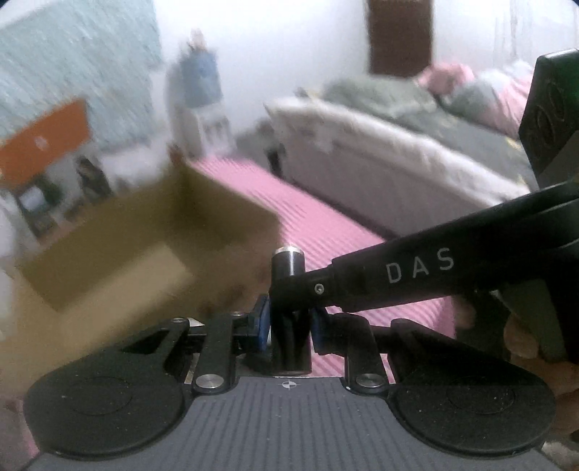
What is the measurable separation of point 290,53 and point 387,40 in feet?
3.89

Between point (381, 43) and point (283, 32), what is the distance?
1.22 meters

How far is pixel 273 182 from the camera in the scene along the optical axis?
0.50 m

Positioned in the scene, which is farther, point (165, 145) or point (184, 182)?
point (165, 145)

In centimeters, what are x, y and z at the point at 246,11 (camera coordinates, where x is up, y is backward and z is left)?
(167.4, -145.1, 32.4)

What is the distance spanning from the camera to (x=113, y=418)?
0.131 feet

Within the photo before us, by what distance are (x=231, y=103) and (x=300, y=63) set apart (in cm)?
74.5

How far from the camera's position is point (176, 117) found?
1.61 metres

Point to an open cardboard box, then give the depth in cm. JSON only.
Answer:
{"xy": [145, 232], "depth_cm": 36.6}

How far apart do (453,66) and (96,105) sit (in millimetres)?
1871

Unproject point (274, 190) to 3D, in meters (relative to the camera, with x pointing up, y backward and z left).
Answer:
(0.088, -0.476, 0.030)

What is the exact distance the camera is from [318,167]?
770 mm

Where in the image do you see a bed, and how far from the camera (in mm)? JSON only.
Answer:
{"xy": [380, 145], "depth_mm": 561}

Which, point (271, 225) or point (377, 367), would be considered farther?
point (271, 225)

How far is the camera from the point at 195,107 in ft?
5.03

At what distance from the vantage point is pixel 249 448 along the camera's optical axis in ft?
0.13

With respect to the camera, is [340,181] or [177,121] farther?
[177,121]

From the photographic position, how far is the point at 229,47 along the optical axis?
1556mm

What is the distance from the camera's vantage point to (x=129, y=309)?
11.90 inches
